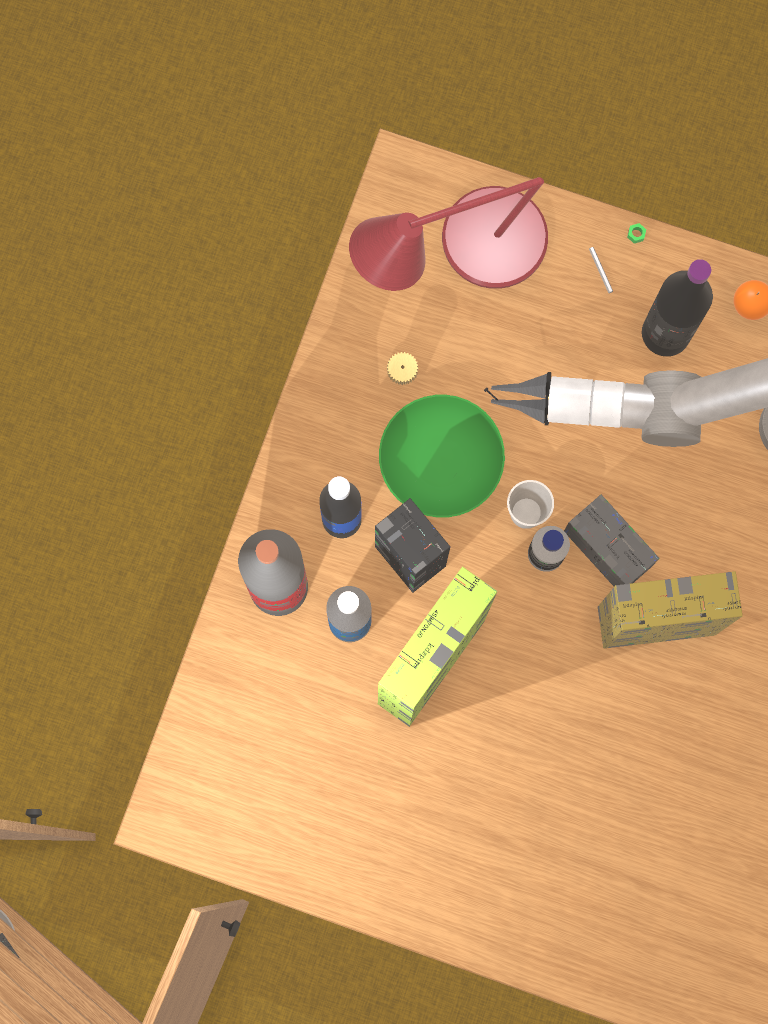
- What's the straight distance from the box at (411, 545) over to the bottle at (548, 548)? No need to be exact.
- approx. 0.2 m
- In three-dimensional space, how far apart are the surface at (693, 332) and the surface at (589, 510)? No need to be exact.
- approx. 0.3 m
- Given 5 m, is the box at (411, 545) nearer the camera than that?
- yes
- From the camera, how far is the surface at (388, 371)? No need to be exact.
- approx. 2.8 m
